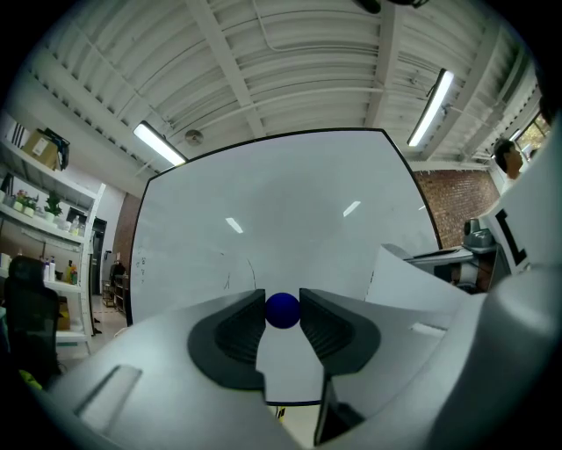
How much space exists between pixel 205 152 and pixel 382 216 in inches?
86.21

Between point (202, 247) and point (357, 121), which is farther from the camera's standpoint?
point (357, 121)

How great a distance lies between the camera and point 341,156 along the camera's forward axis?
1.287ft

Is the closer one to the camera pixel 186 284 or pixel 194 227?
pixel 186 284

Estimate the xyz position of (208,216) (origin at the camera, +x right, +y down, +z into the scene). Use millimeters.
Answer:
(-227, -25, 385)

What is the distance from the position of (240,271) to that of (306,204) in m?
0.250

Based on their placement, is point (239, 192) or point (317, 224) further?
point (239, 192)

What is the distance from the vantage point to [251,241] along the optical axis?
343 mm

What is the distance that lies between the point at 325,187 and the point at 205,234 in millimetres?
383

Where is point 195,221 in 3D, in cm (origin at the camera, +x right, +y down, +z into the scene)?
(-27.8, -0.8, 38.8)

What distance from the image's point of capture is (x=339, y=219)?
32.9 cm

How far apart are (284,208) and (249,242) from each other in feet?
0.423

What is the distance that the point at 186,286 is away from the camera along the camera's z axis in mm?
325

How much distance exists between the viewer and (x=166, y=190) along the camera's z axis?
464 mm

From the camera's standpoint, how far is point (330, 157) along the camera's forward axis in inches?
15.54

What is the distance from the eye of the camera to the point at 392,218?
1.012 ft

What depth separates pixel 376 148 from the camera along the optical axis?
0.387 metres

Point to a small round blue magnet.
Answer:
(281,310)
